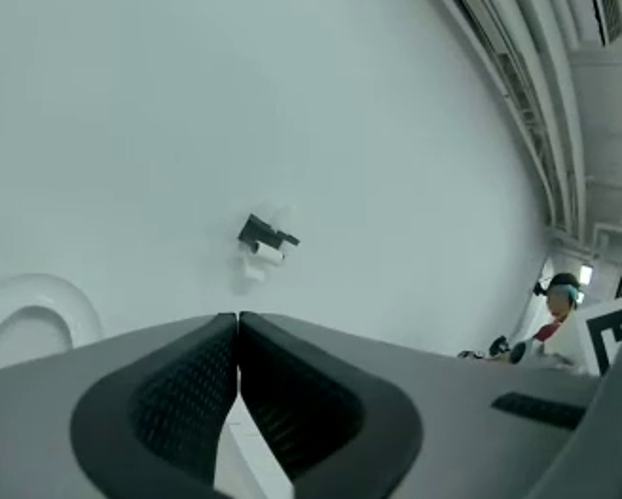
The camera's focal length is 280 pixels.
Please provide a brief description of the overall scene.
A two-fingered gripper is seen in the foreground, facing a broad, pale surface on which there is a small dark and white object. A white, rounded form is partly visible at the left edge. Pipes run along the upper right, and a person and a black-and-white marker appear at the right.
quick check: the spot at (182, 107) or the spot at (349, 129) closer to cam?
the spot at (182, 107)
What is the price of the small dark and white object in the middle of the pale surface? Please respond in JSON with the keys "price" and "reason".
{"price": null, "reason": "The price cannot be determined from the photo."}
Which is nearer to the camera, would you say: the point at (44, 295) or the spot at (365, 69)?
the point at (44, 295)
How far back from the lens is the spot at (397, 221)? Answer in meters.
1.359 m
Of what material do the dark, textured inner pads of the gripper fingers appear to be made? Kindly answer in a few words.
Rubber or soft plastic
